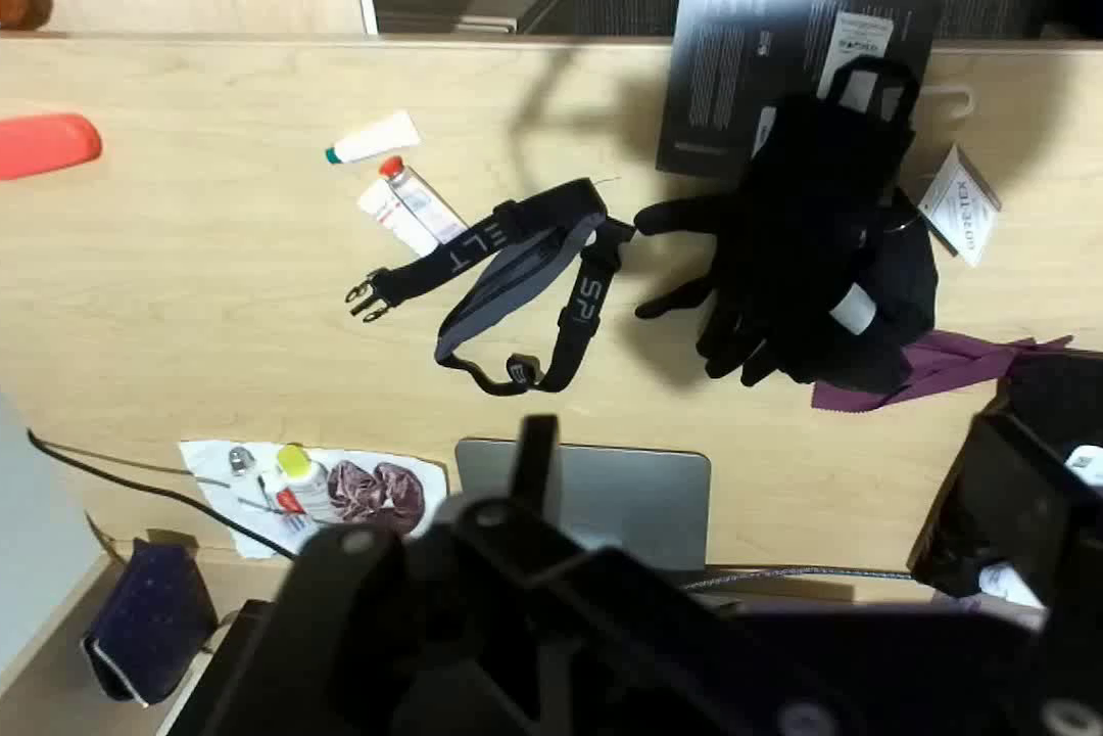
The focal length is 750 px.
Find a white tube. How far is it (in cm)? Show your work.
Position in the image: (392, 134)
Edges: (327, 149), (414, 126)
Apparent size = sqrt((414 - 327)**2 + (149 - 126)**2) = 90 px
Actual size ~ 6.5 cm
Depth = focal length * actual size / apparent size = 750 * 6.5 / 90 = 54.2 cm
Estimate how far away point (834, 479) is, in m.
0.695
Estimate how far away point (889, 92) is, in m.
0.461
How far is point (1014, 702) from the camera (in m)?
0.078
